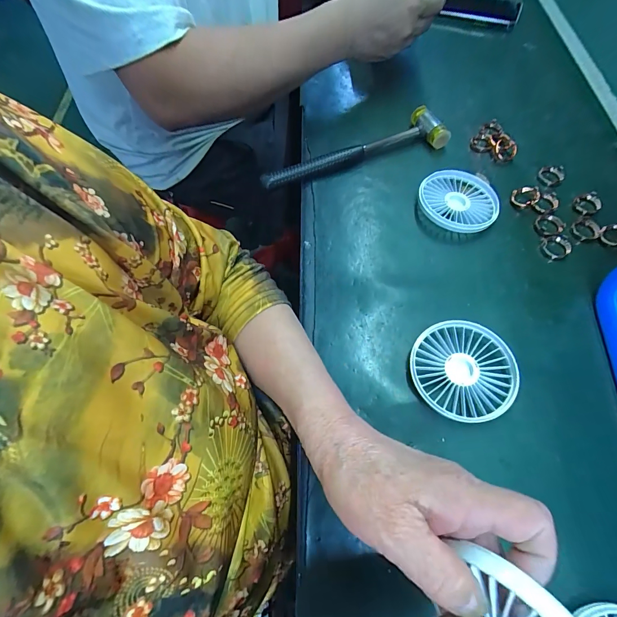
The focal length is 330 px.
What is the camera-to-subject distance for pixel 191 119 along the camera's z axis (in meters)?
0.407

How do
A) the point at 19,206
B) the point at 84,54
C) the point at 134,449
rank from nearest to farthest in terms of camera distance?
the point at 19,206 < the point at 134,449 < the point at 84,54

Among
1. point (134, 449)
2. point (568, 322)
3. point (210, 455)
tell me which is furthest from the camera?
point (568, 322)

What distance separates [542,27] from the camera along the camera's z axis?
55.5 centimetres

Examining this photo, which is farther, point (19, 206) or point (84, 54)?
point (84, 54)

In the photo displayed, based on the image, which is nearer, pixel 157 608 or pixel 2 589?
pixel 2 589

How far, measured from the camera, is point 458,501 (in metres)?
0.156

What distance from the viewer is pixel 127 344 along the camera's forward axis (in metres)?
0.159

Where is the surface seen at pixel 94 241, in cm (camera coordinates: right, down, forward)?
(-10.6, -3.3, 16.3)

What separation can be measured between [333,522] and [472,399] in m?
0.154

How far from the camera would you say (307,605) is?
9.53 inches

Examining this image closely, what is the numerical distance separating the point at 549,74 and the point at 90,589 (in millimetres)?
756

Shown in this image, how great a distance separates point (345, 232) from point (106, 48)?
0.303 m

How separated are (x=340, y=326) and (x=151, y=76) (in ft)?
1.078

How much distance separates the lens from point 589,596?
0.751 ft

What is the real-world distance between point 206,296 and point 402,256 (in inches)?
8.64

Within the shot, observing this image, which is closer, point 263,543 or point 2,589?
point 2,589

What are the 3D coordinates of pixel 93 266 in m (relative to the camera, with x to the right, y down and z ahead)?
(-0.103, -0.020, 0.159)

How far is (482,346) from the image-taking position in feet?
1.015

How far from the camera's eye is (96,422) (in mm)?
149

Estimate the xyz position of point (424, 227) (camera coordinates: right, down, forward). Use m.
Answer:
(0.136, -0.095, 0.388)

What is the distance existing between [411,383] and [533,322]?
0.140 metres

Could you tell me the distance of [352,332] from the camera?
1.073ft
